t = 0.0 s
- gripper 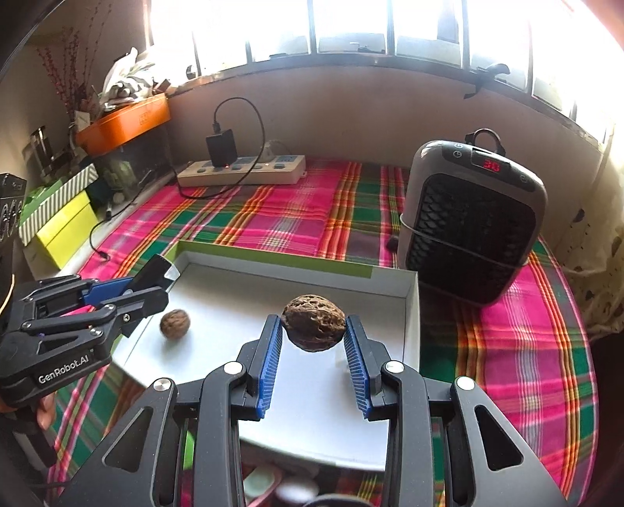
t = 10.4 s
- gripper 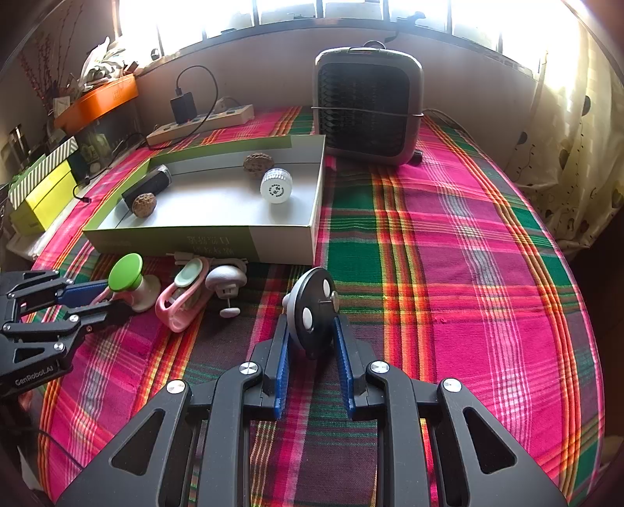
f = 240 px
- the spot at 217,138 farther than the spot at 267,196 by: 15.7 centimetres
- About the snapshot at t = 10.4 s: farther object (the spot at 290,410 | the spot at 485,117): The spot at 485,117
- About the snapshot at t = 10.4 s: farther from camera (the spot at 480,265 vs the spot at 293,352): The spot at 480,265
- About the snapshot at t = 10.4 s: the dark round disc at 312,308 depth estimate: 11.0 centimetres
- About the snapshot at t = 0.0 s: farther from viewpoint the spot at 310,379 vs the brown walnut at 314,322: The spot at 310,379
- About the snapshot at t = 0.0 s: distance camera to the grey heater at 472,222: 14.3 centimetres
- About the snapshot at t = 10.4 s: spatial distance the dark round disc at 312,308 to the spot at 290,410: 5.4 centimetres
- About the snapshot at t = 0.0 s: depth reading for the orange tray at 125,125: 32.2 centimetres
